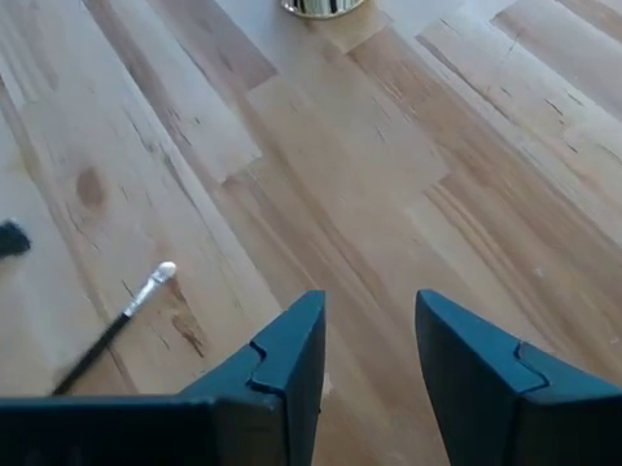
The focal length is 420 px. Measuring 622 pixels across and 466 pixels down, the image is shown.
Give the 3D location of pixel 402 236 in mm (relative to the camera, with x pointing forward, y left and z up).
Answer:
(233, -52, -2)

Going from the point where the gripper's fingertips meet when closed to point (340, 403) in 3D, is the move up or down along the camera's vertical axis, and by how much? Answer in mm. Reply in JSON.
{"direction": "down", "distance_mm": 66}

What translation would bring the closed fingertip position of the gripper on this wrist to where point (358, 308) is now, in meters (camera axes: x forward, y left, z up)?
(0.115, -0.008, -0.021)

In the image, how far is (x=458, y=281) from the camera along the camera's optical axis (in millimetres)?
217

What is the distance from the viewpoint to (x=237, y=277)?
24.5cm

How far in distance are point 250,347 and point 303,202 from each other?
0.606 ft

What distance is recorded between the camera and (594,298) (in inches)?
7.85

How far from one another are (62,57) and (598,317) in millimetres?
415

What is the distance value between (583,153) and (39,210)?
346mm

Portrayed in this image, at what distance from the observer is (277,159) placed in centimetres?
26.9

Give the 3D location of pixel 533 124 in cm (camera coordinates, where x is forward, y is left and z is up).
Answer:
(24.1, -13.2, 6.4)

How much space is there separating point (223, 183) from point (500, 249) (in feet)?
0.56

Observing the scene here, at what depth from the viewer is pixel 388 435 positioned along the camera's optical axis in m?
0.20

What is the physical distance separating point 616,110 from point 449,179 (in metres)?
0.11

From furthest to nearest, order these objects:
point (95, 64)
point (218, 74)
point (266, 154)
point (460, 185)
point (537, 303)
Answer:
point (95, 64) → point (218, 74) → point (266, 154) → point (460, 185) → point (537, 303)

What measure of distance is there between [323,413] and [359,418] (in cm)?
1.8

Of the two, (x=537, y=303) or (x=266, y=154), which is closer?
(x=537, y=303)

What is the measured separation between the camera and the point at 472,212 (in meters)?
0.23

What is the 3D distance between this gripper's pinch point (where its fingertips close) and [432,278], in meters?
0.12

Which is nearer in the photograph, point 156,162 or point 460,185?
point 460,185

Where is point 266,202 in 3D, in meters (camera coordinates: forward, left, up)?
(0.259, 0.027, 0.019)

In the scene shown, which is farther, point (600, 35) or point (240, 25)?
point (240, 25)

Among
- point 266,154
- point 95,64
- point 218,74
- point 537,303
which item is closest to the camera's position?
point 537,303

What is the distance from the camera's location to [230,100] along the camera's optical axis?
11.64 inches

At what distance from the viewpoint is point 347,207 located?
0.809ft

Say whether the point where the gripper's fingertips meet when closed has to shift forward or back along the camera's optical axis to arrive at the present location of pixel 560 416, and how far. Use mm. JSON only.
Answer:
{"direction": "back", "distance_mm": 60}

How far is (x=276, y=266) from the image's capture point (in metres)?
0.24
